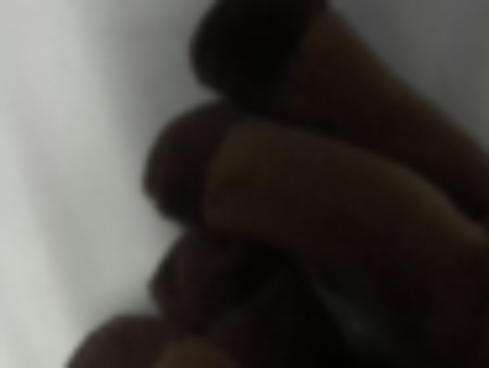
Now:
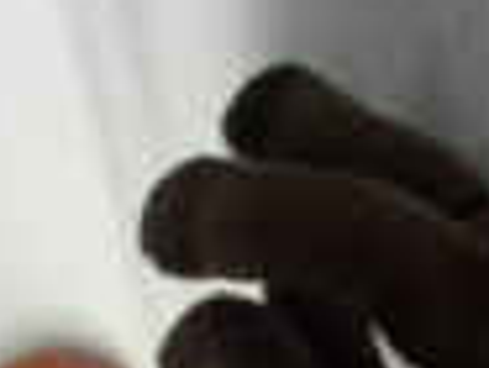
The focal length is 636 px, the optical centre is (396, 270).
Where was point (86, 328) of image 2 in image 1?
out of view
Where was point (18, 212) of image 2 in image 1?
out of view
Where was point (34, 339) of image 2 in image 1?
out of view
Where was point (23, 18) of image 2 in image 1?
out of view
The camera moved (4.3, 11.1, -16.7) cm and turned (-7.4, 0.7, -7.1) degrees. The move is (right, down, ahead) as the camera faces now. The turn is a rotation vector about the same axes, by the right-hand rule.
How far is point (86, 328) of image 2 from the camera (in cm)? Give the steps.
In image 1: out of view, so can't triangulate
Estimated depth ≈ 37.3 cm
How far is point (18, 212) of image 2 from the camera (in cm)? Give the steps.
In image 1: out of view, so can't triangulate
Estimated depth ≈ 35.1 cm
